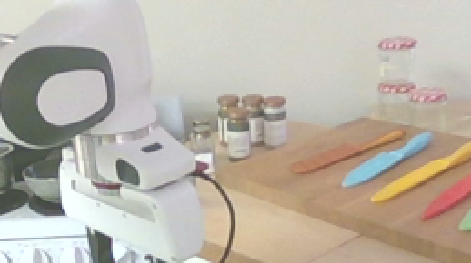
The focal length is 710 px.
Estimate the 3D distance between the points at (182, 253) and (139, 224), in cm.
5.9
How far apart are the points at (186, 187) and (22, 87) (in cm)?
18.2
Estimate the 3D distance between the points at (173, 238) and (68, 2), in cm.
23.3
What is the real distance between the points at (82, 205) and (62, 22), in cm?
22.9
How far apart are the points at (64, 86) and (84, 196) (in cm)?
19.8
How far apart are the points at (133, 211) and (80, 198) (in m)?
0.096
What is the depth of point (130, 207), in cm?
71.6
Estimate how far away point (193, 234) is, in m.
0.686
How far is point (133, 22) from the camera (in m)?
0.649
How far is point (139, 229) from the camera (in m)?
0.713
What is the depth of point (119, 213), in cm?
73.1
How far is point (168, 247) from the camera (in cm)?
68.5
